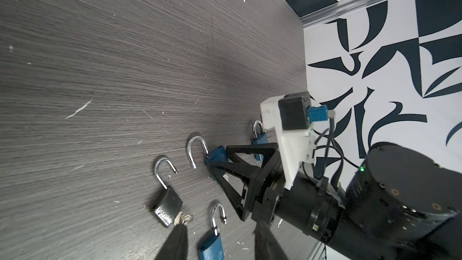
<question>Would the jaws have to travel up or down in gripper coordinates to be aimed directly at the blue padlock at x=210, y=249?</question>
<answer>Shift down.</answer>
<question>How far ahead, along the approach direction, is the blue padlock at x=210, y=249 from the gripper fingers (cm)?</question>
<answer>Roughly 10.1 centimetres ahead of the tips.</answer>
